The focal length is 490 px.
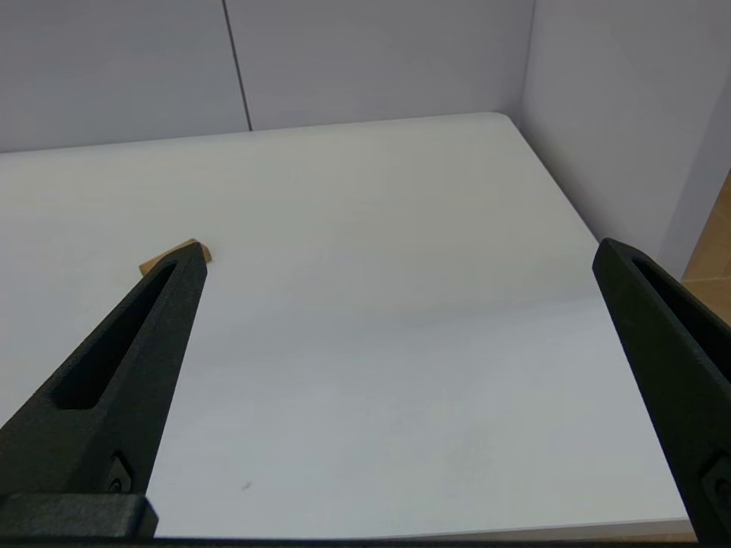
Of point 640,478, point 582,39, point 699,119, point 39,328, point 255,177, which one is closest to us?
point 640,478

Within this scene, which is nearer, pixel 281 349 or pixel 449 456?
pixel 449 456

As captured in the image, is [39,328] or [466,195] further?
[466,195]

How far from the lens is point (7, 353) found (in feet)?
1.229

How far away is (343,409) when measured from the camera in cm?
31.7

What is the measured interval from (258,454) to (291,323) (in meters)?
0.114

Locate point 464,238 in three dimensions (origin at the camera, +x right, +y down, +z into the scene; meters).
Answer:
(0.092, -0.033, 0.461)

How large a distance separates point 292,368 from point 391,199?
0.244 meters

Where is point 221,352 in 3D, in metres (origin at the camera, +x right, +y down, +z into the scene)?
(-0.108, 0.058, 0.363)

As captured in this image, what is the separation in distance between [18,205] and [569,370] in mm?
613

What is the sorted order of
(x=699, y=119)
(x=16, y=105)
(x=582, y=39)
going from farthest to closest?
(x=16, y=105)
(x=582, y=39)
(x=699, y=119)

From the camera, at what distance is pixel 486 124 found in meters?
0.663

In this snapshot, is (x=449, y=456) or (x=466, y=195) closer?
(x=449, y=456)

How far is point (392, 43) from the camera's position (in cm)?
63.5

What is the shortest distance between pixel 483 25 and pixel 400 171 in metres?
0.231

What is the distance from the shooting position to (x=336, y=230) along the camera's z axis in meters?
0.484

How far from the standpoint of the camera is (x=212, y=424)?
0.313 m

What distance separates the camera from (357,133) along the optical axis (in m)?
0.668

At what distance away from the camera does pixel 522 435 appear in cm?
29.5

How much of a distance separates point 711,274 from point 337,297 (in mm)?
1637

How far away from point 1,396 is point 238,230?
243 mm

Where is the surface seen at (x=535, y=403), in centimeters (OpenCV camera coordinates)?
(10.8, 8.2, 31.2)

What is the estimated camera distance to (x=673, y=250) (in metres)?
0.356
